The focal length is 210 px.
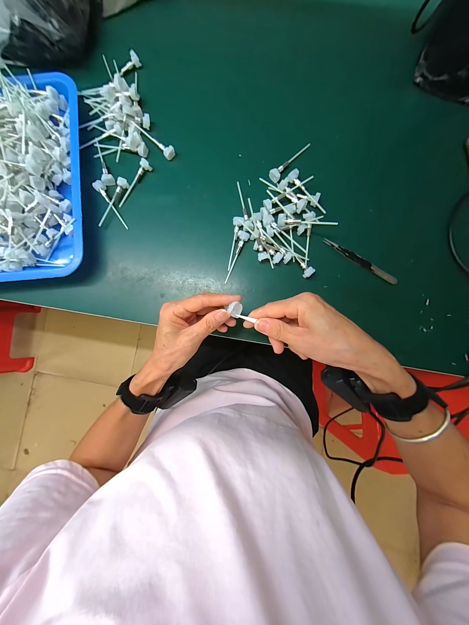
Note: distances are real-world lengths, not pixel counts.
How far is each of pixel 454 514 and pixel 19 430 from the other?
1.695 meters

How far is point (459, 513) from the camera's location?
20.8cm

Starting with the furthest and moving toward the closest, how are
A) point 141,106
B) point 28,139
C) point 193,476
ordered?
point 141,106 → point 28,139 → point 193,476

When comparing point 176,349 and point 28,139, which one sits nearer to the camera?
point 176,349

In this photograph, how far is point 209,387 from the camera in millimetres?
402

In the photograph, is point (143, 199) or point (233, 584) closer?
point (233, 584)

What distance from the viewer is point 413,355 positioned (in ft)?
1.080

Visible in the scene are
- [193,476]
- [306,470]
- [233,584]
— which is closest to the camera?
[233,584]

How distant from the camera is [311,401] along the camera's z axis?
474 millimetres

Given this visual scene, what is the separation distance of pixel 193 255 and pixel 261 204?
138mm

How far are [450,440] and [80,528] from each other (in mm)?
346

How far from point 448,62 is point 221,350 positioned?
0.600m

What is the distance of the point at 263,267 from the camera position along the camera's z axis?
0.340 m

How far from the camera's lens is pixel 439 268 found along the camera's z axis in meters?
0.331

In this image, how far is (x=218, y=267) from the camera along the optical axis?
0.343 m

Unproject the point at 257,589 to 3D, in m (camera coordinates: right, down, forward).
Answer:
(0.015, 0.182, 0.138)

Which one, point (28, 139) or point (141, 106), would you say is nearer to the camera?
point (28, 139)

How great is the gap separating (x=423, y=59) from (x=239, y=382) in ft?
2.029

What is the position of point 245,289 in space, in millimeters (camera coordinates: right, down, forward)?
(18, -38, 340)

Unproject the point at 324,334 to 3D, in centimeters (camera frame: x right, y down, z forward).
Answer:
(8.4, 2.1, 19.8)

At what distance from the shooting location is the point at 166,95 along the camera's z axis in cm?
37.0

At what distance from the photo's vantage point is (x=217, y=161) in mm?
356

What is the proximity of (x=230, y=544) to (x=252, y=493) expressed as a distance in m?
0.047
